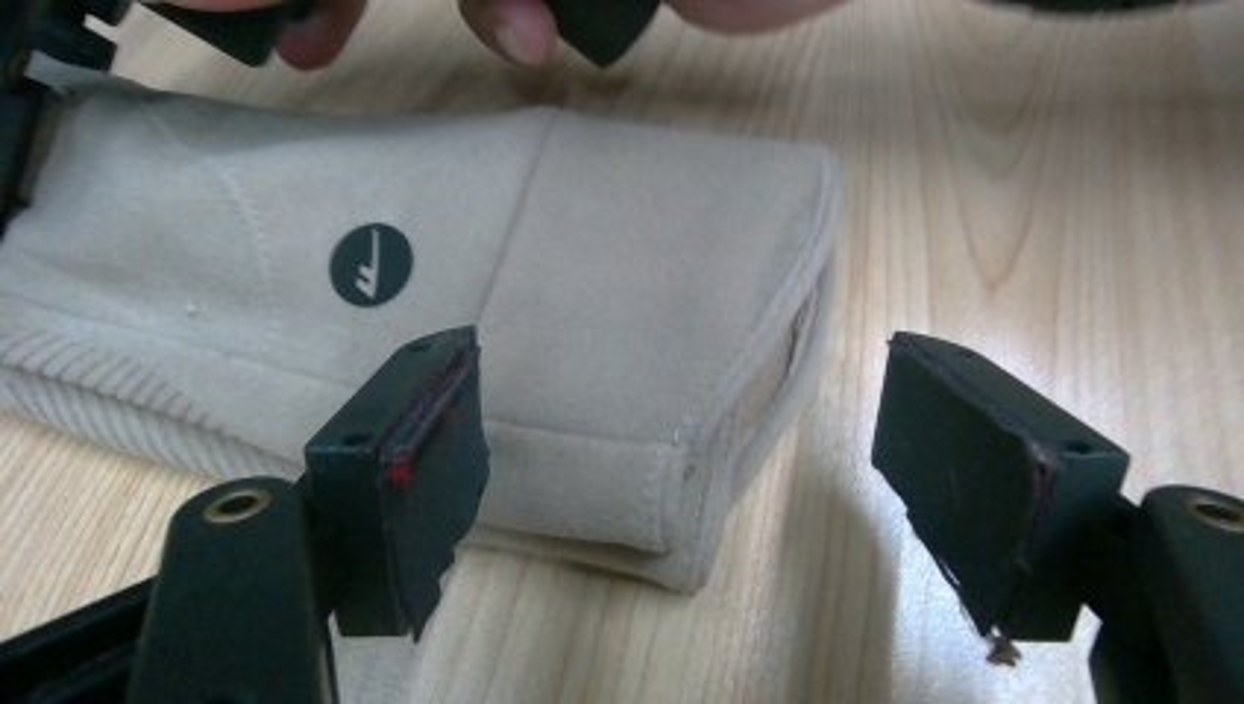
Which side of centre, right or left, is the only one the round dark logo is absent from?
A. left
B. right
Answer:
B.
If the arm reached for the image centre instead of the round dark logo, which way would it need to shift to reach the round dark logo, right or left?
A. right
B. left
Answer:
B.
